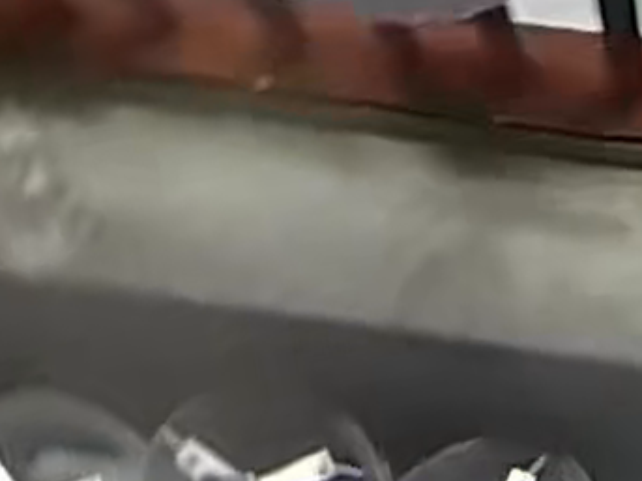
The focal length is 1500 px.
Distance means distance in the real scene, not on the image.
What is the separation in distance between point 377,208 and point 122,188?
0.115 metres

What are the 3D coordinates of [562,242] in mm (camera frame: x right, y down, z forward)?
(103, 1, 636)

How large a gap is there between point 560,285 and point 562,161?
0.058 meters

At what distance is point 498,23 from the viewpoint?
588 millimetres

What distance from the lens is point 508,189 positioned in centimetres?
65.0

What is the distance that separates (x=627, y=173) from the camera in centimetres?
64.0

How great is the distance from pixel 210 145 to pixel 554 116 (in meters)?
0.162

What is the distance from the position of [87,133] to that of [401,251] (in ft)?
0.509

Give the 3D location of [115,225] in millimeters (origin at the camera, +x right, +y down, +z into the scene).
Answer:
(-89, -7, 692)

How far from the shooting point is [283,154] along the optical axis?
68.9 centimetres

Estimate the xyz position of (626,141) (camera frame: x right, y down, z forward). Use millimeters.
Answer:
(130, -43, 633)

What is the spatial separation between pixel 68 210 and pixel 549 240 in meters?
0.215

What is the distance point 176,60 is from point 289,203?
0.273 feet

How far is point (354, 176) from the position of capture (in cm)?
67.7

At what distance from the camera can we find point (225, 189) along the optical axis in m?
0.690

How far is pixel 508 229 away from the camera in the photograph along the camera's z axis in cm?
64.0

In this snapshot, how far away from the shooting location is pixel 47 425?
78.8 cm

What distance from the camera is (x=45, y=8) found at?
700 millimetres
